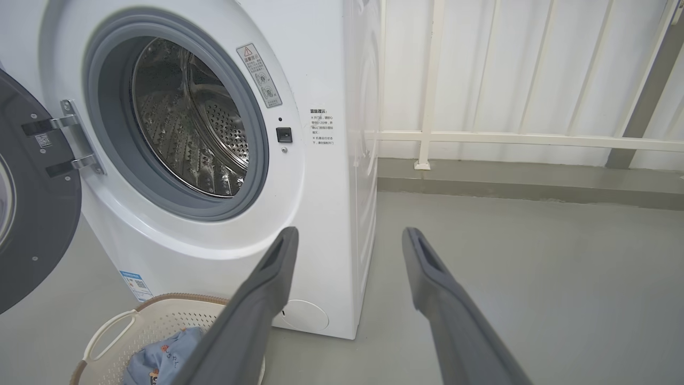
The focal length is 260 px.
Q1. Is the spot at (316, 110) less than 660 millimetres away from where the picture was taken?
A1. Yes

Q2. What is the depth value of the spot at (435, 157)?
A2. Maybe 1313 millimetres.

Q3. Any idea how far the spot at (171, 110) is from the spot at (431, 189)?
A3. About 974 millimetres, straight-line.

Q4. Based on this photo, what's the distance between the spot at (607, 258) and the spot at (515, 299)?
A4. 361 millimetres or so.

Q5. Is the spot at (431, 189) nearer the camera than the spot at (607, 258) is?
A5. No

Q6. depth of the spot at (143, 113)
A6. The depth is 525 millimetres.

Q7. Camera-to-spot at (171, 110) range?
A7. About 651 millimetres.

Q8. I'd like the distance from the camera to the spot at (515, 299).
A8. 635 millimetres or so.

